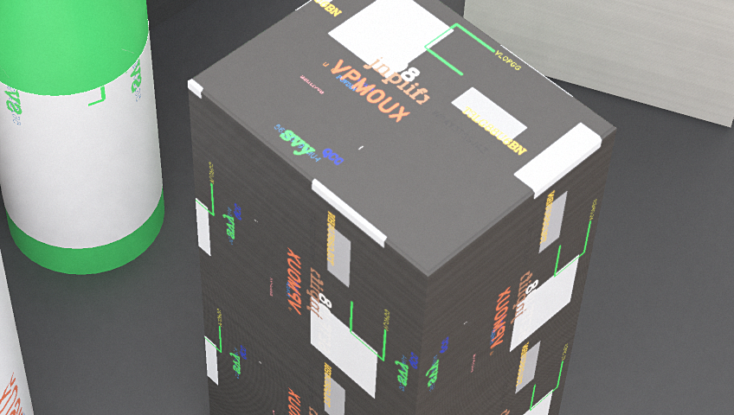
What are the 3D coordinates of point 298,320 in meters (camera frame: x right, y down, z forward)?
(-0.019, 0.031, 0.504)

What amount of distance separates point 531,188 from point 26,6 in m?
0.185

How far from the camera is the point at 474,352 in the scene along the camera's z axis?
487mm

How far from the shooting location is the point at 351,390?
503 millimetres

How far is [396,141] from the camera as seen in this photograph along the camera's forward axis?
461mm

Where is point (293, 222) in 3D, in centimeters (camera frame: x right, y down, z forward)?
(-1.9, 0.4, 47.3)

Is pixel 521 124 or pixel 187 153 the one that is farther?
pixel 187 153

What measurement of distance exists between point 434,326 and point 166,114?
0.866 feet

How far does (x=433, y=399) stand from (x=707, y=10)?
235 millimetres

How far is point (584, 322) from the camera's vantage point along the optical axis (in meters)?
0.640

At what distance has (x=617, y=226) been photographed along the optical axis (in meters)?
0.667

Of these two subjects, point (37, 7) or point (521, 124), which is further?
point (37, 7)

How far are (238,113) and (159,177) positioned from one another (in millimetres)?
183

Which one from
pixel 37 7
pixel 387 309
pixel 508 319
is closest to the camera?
pixel 387 309

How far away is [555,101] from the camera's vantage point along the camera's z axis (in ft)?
1.546

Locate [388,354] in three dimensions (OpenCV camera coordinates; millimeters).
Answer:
(5, 38, 474)

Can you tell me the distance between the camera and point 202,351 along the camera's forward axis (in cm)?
62.7

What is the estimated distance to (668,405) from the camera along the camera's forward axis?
2.030 ft

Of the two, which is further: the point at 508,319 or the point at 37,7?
the point at 37,7

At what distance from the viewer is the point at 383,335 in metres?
0.470

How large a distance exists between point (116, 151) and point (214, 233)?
102 mm

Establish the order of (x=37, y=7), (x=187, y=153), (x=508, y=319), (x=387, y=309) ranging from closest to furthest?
(x=387, y=309) < (x=508, y=319) < (x=37, y=7) < (x=187, y=153)
